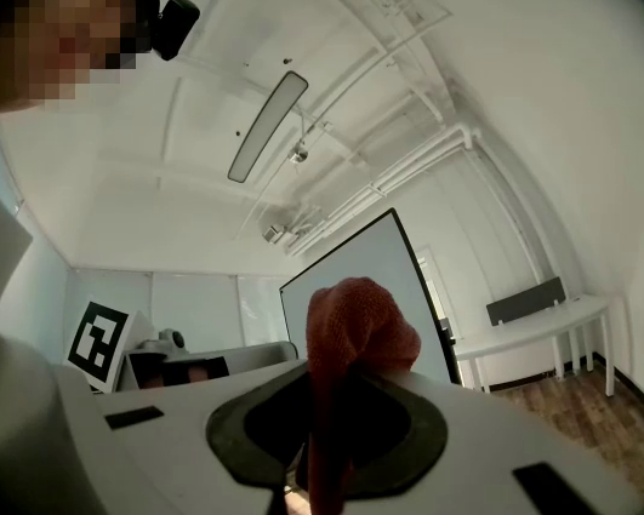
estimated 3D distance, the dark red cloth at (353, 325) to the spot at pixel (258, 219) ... 3.69 m
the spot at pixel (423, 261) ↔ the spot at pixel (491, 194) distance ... 1.13 m
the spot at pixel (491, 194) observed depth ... 1.52 m
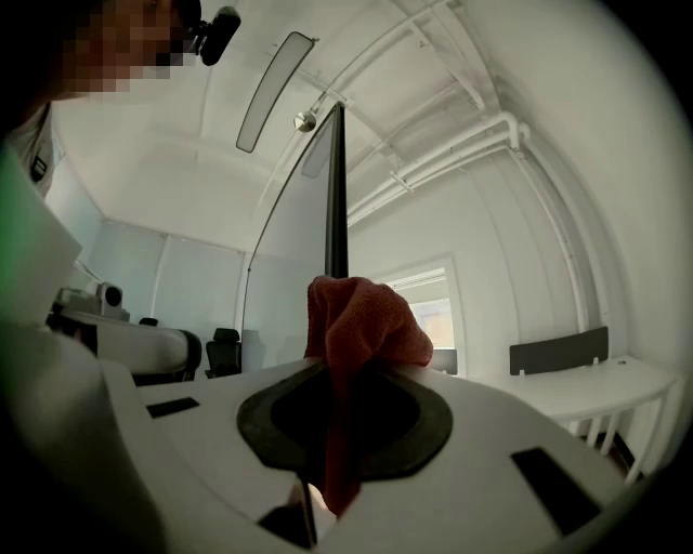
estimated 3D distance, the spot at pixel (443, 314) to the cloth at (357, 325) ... 1.82 m
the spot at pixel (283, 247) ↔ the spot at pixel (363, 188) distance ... 2.61 m
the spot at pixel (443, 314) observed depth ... 1.57 m
